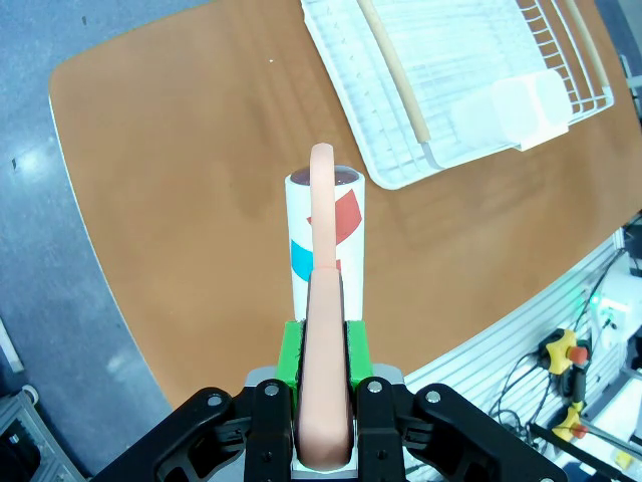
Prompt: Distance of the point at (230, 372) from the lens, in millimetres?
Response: 441 millimetres

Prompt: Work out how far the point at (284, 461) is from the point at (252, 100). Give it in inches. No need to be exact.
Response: 17 inches

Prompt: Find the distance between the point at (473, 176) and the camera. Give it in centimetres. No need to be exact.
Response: 51 centimetres

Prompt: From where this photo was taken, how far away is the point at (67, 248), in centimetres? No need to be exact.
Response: 105 centimetres

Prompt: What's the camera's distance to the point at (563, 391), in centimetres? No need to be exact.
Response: 71 centimetres

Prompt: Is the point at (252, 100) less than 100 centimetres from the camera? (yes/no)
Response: Yes

